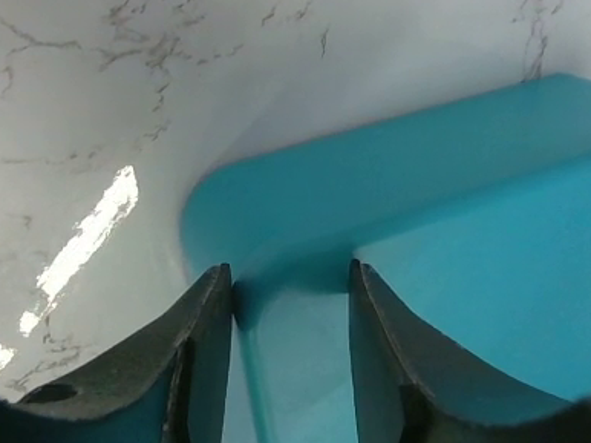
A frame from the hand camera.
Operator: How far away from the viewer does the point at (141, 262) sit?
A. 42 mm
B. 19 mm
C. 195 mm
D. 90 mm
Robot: C.
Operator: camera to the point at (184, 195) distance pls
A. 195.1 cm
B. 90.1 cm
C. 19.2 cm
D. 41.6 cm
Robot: C.
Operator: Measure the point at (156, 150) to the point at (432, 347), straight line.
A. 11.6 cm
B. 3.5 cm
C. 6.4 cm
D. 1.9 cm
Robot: A.
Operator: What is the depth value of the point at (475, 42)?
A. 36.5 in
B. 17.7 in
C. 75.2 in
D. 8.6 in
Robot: D.
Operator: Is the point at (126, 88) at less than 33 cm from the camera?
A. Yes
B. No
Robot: A.
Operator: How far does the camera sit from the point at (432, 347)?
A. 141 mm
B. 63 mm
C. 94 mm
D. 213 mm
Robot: C.
